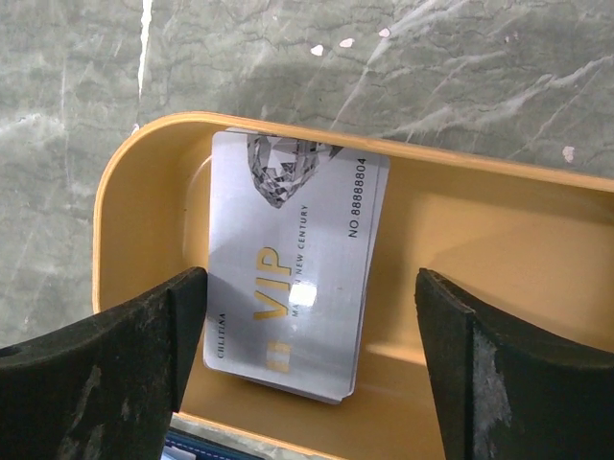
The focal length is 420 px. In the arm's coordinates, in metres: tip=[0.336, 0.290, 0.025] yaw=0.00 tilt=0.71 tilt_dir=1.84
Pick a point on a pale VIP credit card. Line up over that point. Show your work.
Pale VIP credit card: pixel (297, 189)
Spot straight below the gripper: (310, 280)
Gap right in the picture ~ 0.000 m
Gap up in the picture ~ 0.034 m
Picture right, in the arm's axes = (cos(yaw), sin(yaw)) = (cos(0.00), sin(0.00)) = (1.000, 0.000)
Picture up, in the arm's axes = (-sin(yaw), cos(yaw)) = (0.000, 1.000)
Move = gap right * picture right + gap up * picture up = 0.000 * (1.000, 0.000) + 0.034 * (0.000, 1.000) = (0.000, 0.034) m
Goal = tip + move = (0.336, 0.290) + (0.000, 0.034) = (0.336, 0.324) m
Distance to move = sqrt(0.000**2 + 0.034**2) = 0.034 m
Already lined up (within 0.02 m)? 0.034 >= 0.02, so no
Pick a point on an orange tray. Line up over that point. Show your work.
Orange tray: pixel (592, 253)
Spot straight below the gripper: (310, 280)
Gap right in the picture ~ 0.095 m
Gap up in the picture ~ 0.012 m
Picture right, in the arm's axes = (cos(yaw), sin(yaw)) = (cos(0.00), sin(0.00)) = (1.000, 0.000)
Picture up, in the arm's axes = (-sin(yaw), cos(yaw)) = (0.000, 1.000)
Move = gap right * picture right + gap up * picture up = 0.095 * (1.000, 0.000) + 0.012 * (0.000, 1.000) = (0.095, 0.012) m
Goal = tip + move = (0.336, 0.290) + (0.095, 0.012) = (0.431, 0.302) m
Distance to move = sqrt(0.095**2 + 0.012**2) = 0.096 m
Already lined up (within 0.02 m)? 0.096 >= 0.02, so no
